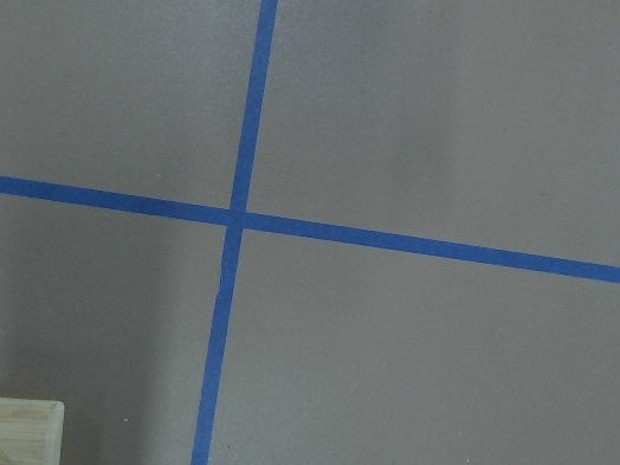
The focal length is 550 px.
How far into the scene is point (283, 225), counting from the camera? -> 33.7 cm.
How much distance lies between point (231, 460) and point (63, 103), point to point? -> 23.8 cm.
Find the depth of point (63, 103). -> 31.9 cm.
